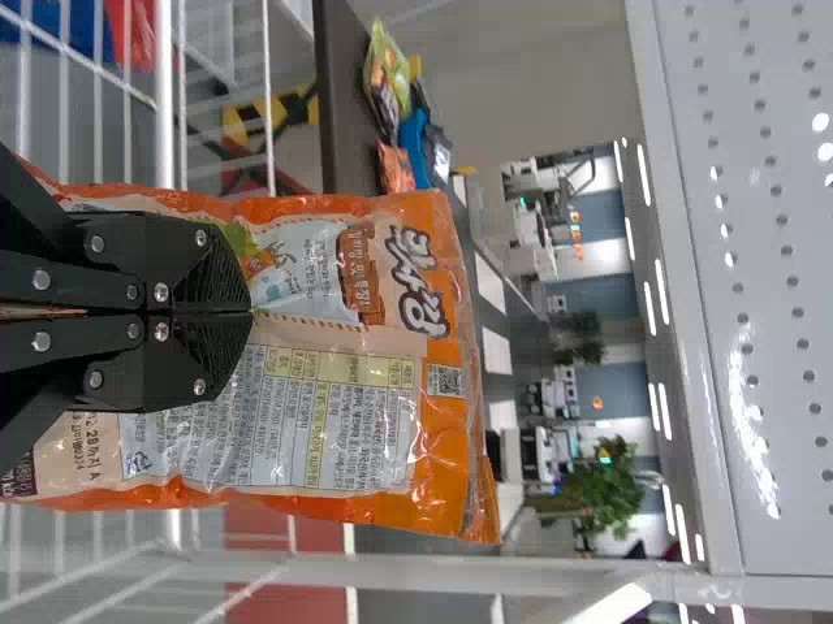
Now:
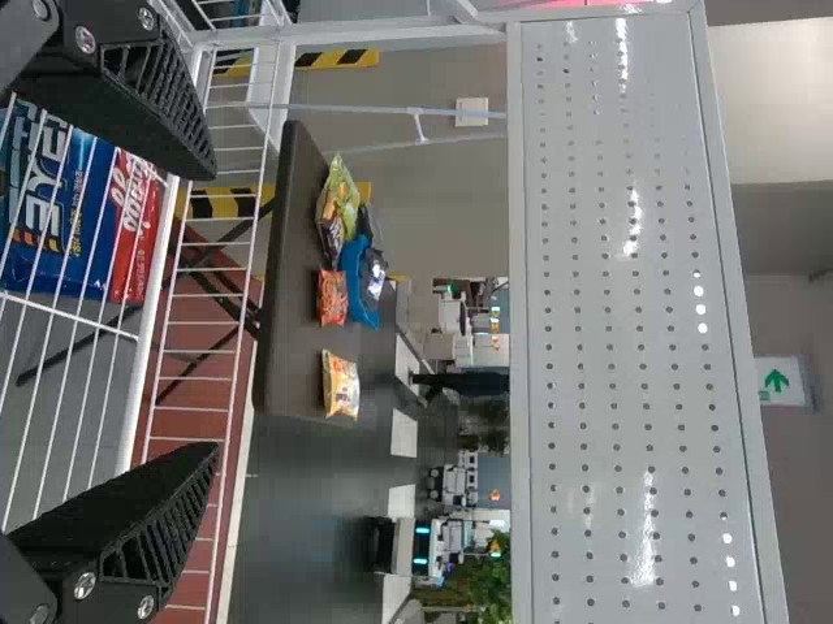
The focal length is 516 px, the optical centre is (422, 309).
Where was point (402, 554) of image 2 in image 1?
[511, 463]
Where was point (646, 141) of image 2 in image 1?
out of view
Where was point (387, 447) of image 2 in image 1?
[481, 365]
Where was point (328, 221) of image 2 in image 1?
[378, 88]
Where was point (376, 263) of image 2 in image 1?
[439, 141]
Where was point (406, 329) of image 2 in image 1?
[484, 246]
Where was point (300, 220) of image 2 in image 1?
[348, 87]
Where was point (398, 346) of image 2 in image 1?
[478, 264]
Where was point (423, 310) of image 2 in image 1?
[498, 226]
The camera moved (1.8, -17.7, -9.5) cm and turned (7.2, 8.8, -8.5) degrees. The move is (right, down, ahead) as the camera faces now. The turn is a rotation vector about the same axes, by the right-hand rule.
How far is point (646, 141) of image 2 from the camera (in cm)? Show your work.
In image 1: out of view, so can't triangulate
Depth: about 46.7 cm
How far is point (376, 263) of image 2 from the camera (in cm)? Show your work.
In image 1: (439, 141)
Lens distortion: small
Corrected for the turn = (439, 141) rotated by (-7.2, -8.8, 8.5) degrees = (380, 208)
Shift in y = 208 - 263 = -55 px
Pixels from centre = 208 - 309 = -101 px
Depth = (focal length * move down - pixels from centre * move ahead) / shift = (516 * (-17.7) - (-101) * (-9.5)) / (-55) = (-9133.2 - 959.5) / (-55) = -10092.7 / (-55) = 183.5 cm
